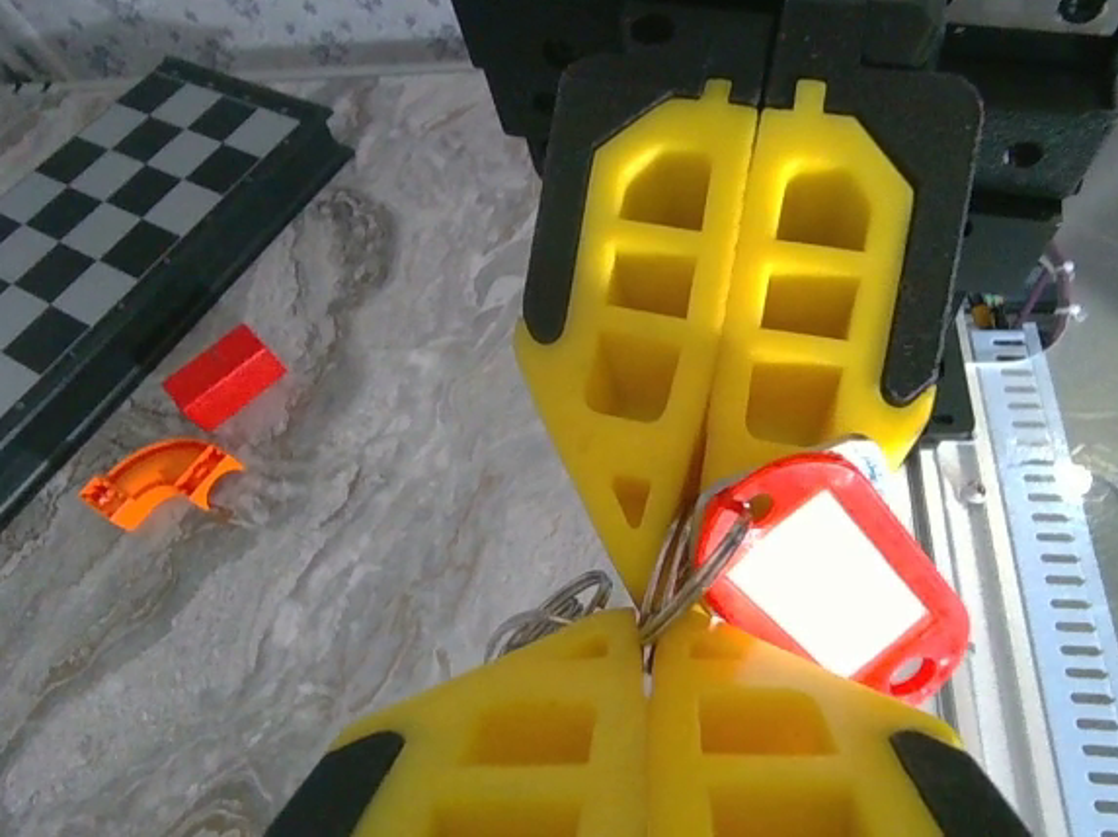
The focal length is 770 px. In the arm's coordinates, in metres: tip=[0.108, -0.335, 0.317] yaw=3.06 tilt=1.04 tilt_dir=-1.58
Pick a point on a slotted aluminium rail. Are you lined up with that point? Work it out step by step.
Slotted aluminium rail: at (1025, 488)
Where the gripper would land if lowered straight down: (719, 817)
Gap right in the picture ~ 0.170 m
Gap up in the picture ~ 0.152 m
Picture right, in the arm's axes = (cos(yaw), sin(yaw)) = (cos(3.06), sin(3.06)) = (-0.997, 0.082)
Picture up, in the arm's axes = (-sin(yaw), cos(yaw)) = (-0.082, -0.997)
Move = gap right * picture right + gap up * picture up = 0.170 * (-0.997, 0.082) + 0.152 * (-0.082, -0.997) = (-0.182, -0.138) m
Goal = tip + move = (0.108, -0.335) + (-0.182, -0.138) = (-0.074, -0.473) m
Distance to move = sqrt((-0.182)**2 + (-0.138)**2) = 0.228 m
Lined up (within 0.02 m)? 0.228 >= 0.02, so no
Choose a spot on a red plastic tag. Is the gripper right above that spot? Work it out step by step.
Red plastic tag: at (838, 574)
Where the gripper would land if lowered straight down: (719, 817)
Gap right in the picture ~ 0.024 m
Gap up in the picture ~ 0.007 m
Picture right, in the arm's axes = (cos(yaw), sin(yaw)) = (cos(3.06), sin(3.06)) = (-0.997, 0.082)
Picture up, in the arm's axes = (-sin(yaw), cos(yaw)) = (-0.082, -0.997)
Move = gap right * picture right + gap up * picture up = 0.024 * (-0.997, 0.082) + 0.007 * (-0.082, -0.997) = (-0.025, -0.005) m
Goal = tip + move = (0.108, -0.335) + (-0.025, -0.005) = (0.083, -0.340) m
Distance to move = sqrt((-0.025)**2 + (-0.005)**2) = 0.025 m
Lined up (within 0.02 m)? 0.025 >= 0.02, so no
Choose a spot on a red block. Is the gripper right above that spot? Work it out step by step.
Red block: at (225, 375)
Where the gripper would land if lowered straight down: (719, 817)
Gap right in the picture ~ -0.281 m
Gap up in the picture ~ 0.226 m
Picture right, in the arm's axes = (cos(yaw), sin(yaw)) = (cos(3.06), sin(3.06)) = (-0.997, 0.082)
Picture up, in the arm's axes = (-sin(yaw), cos(yaw)) = (-0.082, -0.997)
Move = gap right * picture right + gap up * picture up = -0.281 * (-0.997, 0.082) + 0.226 * (-0.082, -0.997) = (0.262, -0.248) m
Goal = tip + move = (0.108, -0.335) + (0.262, -0.248) = (0.370, -0.583) m
Distance to move = sqrt(0.262**2 + (-0.248)**2) = 0.361 m
Lined up (within 0.02 m)? 0.361 >= 0.02, so no
